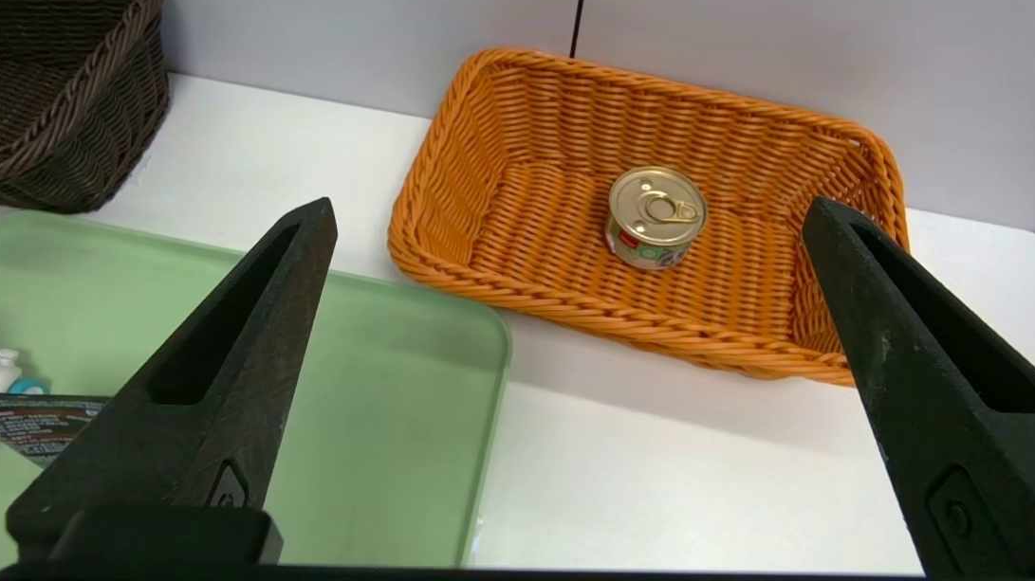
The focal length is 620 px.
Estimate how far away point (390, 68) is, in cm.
48.8
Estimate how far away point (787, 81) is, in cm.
42.6
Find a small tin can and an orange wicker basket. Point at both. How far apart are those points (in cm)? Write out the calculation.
Small tin can: at (658, 208), depth ≈ 42.1 cm
Orange wicker basket: at (549, 122), depth ≈ 46.2 cm
Gap across the image ≈ 9.8 cm
Depth gap = 46.2 − 42.1 = 4.1 cm
Straight-line distance = √(gap across the image² + depth gap²) = √(9.8² + 4.1²) = 10.6 cm
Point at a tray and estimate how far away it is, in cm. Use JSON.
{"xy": [73, 290], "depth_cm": 40.8}
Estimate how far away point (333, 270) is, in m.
0.419
